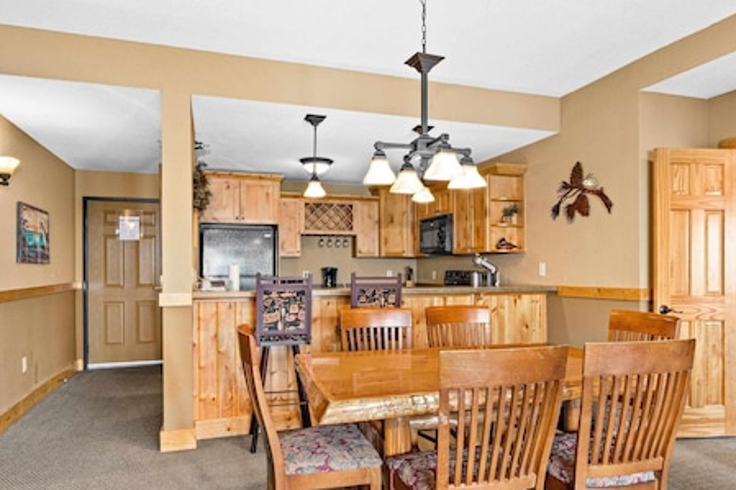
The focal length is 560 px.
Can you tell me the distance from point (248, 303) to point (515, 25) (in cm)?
246

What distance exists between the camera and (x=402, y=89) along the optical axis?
421 centimetres

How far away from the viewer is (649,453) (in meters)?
1.90

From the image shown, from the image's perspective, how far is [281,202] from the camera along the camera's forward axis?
6687 mm

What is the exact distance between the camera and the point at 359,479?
2.07 metres

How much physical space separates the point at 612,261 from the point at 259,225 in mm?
3789

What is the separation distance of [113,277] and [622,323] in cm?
564

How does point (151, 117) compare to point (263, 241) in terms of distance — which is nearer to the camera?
point (151, 117)

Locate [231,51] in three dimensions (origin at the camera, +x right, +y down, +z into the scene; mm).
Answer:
(-886, -1261, 3753)

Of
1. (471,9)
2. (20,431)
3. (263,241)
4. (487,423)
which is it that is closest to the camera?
(487,423)

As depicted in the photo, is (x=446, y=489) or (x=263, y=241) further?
(x=263, y=241)

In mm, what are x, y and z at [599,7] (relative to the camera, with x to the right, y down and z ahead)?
(1277, -1306, 3092)

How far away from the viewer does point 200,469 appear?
3.20m

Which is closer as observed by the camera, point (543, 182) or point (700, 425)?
point (700, 425)

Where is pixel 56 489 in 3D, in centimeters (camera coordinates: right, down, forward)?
(-164, 129, 295)

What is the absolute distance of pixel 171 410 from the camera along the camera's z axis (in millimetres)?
3596

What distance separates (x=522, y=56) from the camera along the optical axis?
12.5ft

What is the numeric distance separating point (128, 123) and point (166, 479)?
263 cm

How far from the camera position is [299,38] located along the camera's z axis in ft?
11.6

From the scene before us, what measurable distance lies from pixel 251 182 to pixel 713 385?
4781 millimetres

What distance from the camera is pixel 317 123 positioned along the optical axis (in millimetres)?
4350

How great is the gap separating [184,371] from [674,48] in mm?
3800

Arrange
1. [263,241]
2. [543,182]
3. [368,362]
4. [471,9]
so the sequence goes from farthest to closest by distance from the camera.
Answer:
[263,241] → [543,182] → [471,9] → [368,362]
